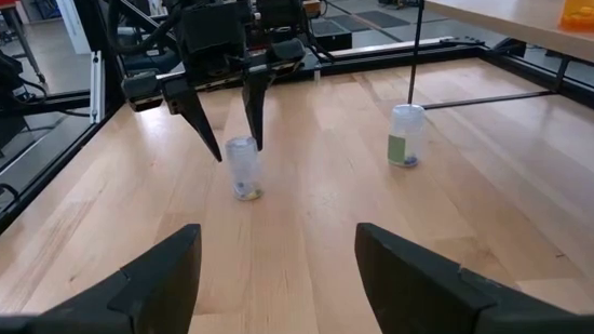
(1) how far forward must the claw go to be level with the orange bottle located at (574,13)
I need it in centimetres.
Solution: 16.4 cm
(2) If I'm looking through this camera, how far away is the white bottle located at (408,114), in centimetres?
Solution: 36.2 cm
(3) Test item: indicate whether the orange bottle located at (574,13) is located left or right of the gripper.
Solution: right
(4) Lateral offset, tool tip to the white bottle located at (408,114), in centimetres?
Solution: right 15.3 cm
